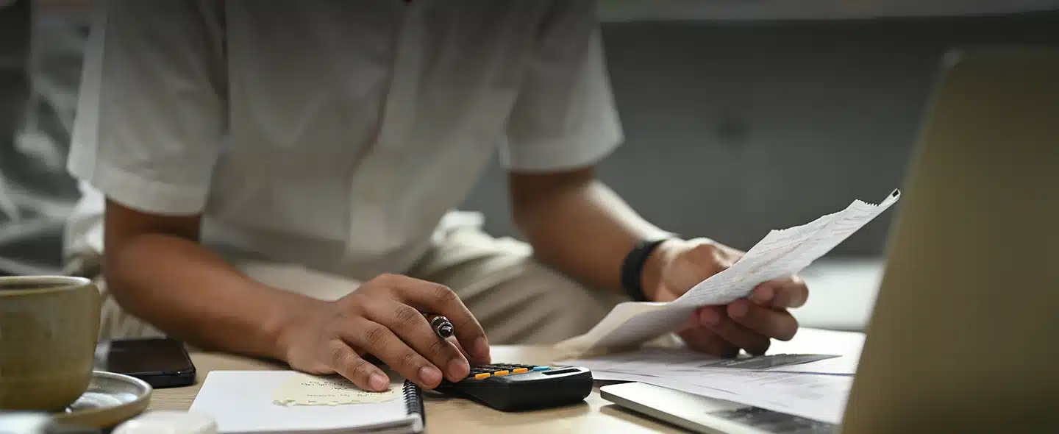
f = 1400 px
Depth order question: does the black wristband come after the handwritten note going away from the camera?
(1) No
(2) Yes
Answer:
(2)
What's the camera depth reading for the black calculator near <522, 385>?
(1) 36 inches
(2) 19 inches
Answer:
(1)
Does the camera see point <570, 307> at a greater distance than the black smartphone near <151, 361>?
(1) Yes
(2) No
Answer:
(1)
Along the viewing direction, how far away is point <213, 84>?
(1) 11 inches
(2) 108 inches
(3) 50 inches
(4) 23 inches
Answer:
(3)
